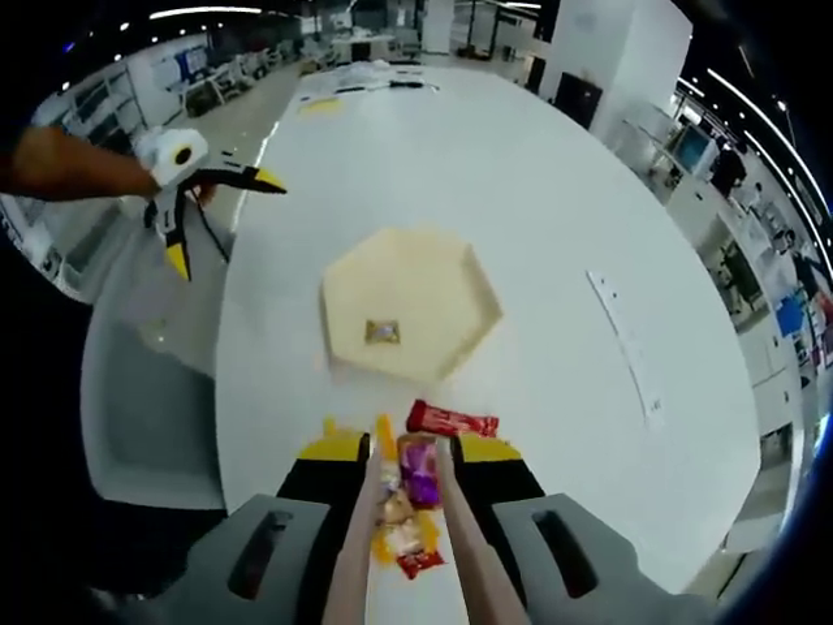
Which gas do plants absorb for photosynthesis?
Carbon dioxide

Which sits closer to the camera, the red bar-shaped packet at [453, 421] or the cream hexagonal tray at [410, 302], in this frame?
red bar-shaped packet

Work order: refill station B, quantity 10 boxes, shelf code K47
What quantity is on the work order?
10 boxes

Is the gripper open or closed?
The gripper is partly open, with a gap between its fingers.

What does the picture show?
A gripper with black and yellow parts reaches over colourful wrapped packets on a white table, with a cream tray ahead and a person's arm holding another gripper at the left.

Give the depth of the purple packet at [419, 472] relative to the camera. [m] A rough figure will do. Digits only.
0.24

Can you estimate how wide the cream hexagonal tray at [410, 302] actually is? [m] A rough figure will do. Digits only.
0.21

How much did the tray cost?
I can't tell the tray's price from the photo.

